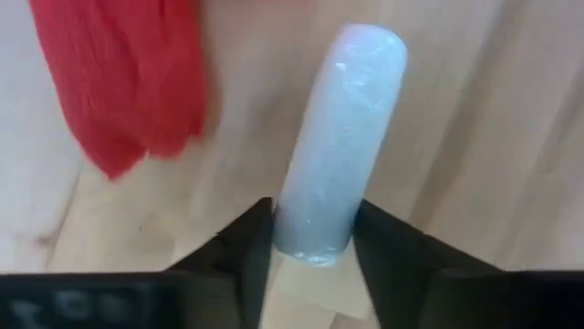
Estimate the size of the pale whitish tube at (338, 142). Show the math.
Physical size ~ 7.4 cm
Endpoints: (300, 259), (377, 26)
Size in pixels = sqrt((377 - 300)**2 + (259 - 26)**2) = 245 px
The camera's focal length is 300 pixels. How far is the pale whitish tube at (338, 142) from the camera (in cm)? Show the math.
Distance from the camera = focal length * physical size / size in pixels = 300 * 7.4 / 245 = 9.1 cm
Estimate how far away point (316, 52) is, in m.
0.108
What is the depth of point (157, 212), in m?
0.113
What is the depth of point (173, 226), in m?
0.114
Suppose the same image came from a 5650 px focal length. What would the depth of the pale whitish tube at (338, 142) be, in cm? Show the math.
Distance from the camera = focal length * physical size / size in pixels = 5650 * 7.4 / 245 = 170.7 cm
